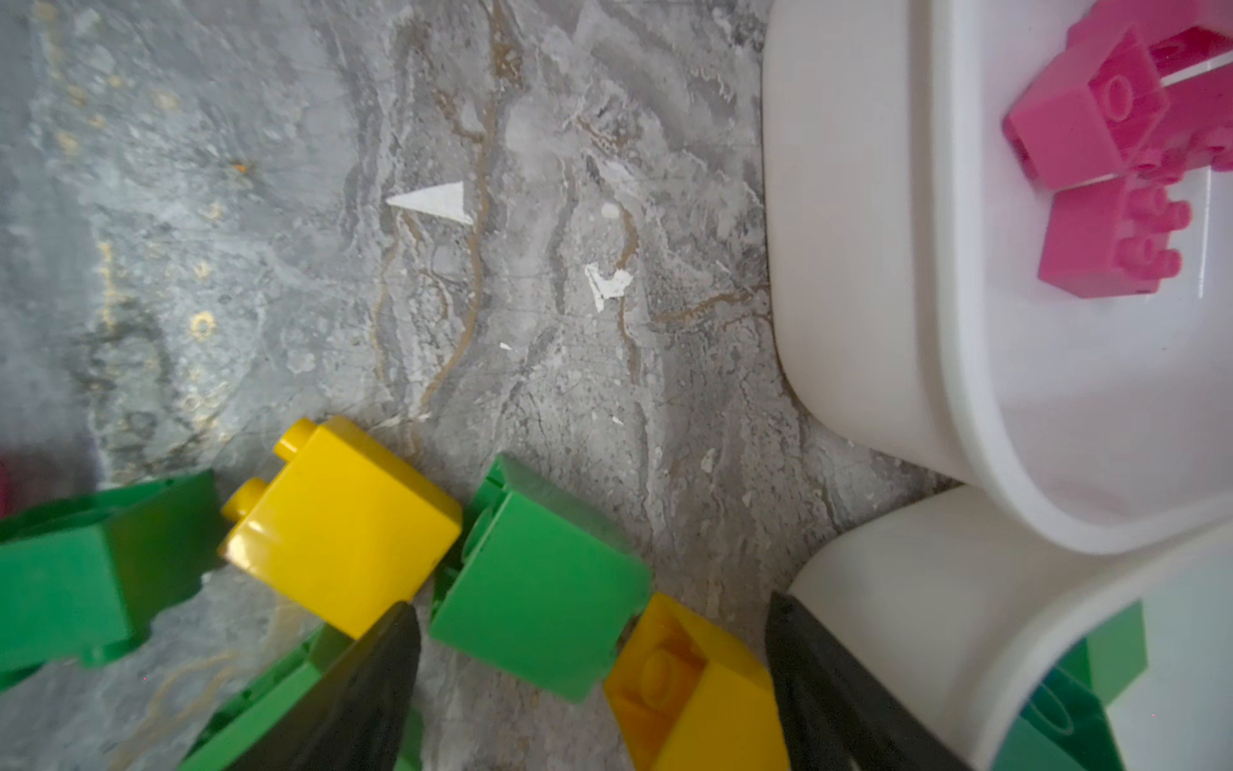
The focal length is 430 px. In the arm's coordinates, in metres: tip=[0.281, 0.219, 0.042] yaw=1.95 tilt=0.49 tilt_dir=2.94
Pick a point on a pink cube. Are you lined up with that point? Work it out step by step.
Pink cube: at (1081, 121)
Going straight down, the gripper lands at: (582, 622)
Offset right in the picture ≈ 0.167 m
Offset up in the picture ≈ 0.123 m
Picture right, in the arm's axes = (cos(yaw), sin(yaw)) = (cos(1.95), sin(1.95)) = (-0.370, 0.929)
Picture up, in the arm's axes = (-sin(yaw), cos(yaw)) = (-0.929, -0.370)
Move = offset right × picture right + offset up × picture up = 0.167 × (-0.370, 0.929) + 0.123 × (-0.929, -0.370) = (-0.176, 0.110) m
Goal = tip + move = (0.281, 0.219) + (-0.176, 0.110) = (0.105, 0.329) m
Length of the move = √((-0.176)² + 0.110²) = 0.208 m
Lined up (within 0.02 m)? 0.208 ≥ 0.02, so no
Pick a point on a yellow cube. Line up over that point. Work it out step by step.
Yellow cube: at (344, 534)
Going straight down, the gripper lands at: (582, 622)
Offset right in the picture ≈ -0.050 m
Offset up in the picture ≈ 0.018 m
Picture right, in the arm's axes = (cos(yaw), sin(yaw)) = (cos(1.95), sin(1.95)) = (-0.370, 0.929)
Picture up, in the arm's axes = (-sin(yaw), cos(yaw)) = (-0.929, -0.370)
Move = offset right × picture right + offset up × picture up = -0.050 × (-0.370, 0.929) + 0.018 × (-0.929, -0.370) = (0.002, -0.053) m
Goal = tip + move = (0.281, 0.219) + (0.002, -0.053) = (0.283, 0.166) m
Length of the move = √(0.002² + (-0.053)²) = 0.053 m
Lined up already (within 0.02 m)? 0.053 ≥ 0.02, so no
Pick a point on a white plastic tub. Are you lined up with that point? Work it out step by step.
White plastic tub: at (1063, 399)
Going straight down, the gripper lands at: (582, 622)
Offset right in the picture ≈ 0.199 m
Offset up in the picture ≈ 0.037 m
Picture right, in the arm's axes = (cos(yaw), sin(yaw)) = (cos(1.95), sin(1.95)) = (-0.370, 0.929)
Picture up, in the arm's axes = (-sin(yaw), cos(yaw)) = (-0.929, -0.370)
Move = offset right × picture right + offset up × picture up = 0.199 × (-0.370, 0.929) + 0.037 × (-0.929, -0.370) = (-0.108, 0.171) m
Goal = tip + move = (0.281, 0.219) + (-0.108, 0.171) = (0.173, 0.390) m
Length of the move = √((-0.108)² + 0.171²) = 0.202 m
Lined up (within 0.02 m)? 0.202 ≥ 0.02, so no
